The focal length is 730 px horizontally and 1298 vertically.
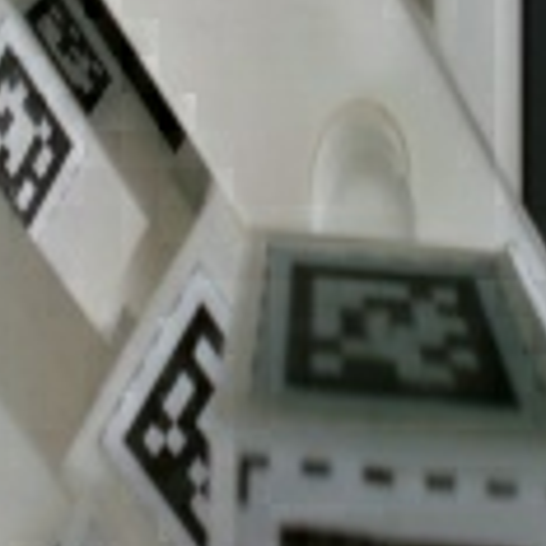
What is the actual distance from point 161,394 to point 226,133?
1.08 inches

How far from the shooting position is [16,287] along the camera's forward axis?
0.139m

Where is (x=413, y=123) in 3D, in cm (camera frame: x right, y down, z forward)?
(2.1, -1.2, 10.8)

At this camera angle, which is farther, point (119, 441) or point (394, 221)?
point (119, 441)

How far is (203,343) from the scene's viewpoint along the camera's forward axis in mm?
119

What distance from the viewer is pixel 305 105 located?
0.357 feet

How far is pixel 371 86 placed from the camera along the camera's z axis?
10.8 centimetres

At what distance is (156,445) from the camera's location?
123mm

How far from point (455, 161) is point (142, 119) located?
0.123 m

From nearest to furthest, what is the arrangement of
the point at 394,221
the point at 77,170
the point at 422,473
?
the point at 422,473, the point at 394,221, the point at 77,170

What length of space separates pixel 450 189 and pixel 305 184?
0.022 m

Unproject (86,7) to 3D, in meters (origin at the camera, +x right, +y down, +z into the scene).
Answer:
(-0.053, -0.043, 0.213)

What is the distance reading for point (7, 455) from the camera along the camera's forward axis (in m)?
0.125

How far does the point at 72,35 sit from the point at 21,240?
0.066 m

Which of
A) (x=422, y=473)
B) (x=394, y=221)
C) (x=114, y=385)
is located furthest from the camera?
(x=114, y=385)

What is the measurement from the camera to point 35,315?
140 mm

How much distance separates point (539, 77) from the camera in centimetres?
20.5

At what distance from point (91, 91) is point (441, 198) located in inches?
4.59

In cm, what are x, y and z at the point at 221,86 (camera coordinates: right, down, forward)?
(-0.8, -1.6, 11.0)

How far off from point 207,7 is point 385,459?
0.062m

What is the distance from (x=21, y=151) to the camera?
7.57 inches

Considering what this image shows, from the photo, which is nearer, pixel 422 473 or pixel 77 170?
pixel 422 473
